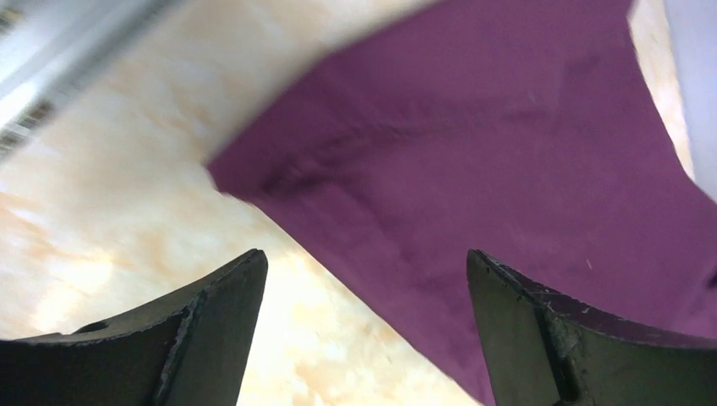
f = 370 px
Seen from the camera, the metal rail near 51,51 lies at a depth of 14.4 cm.
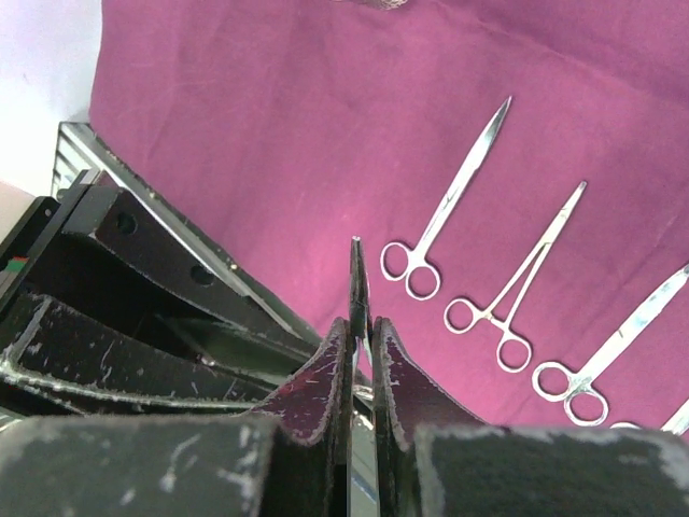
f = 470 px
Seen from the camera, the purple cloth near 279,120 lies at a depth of 40.5 cm.
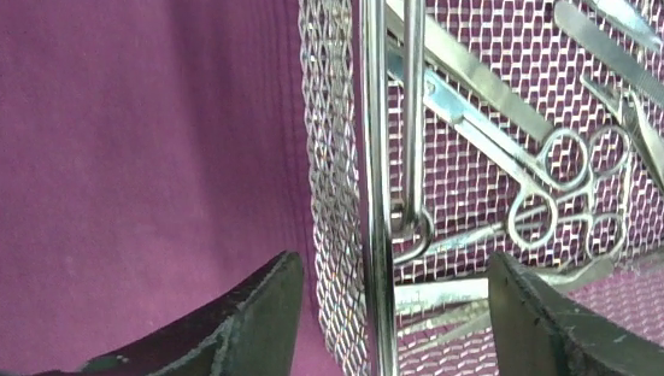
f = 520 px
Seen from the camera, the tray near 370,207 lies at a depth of 12.1 cm.
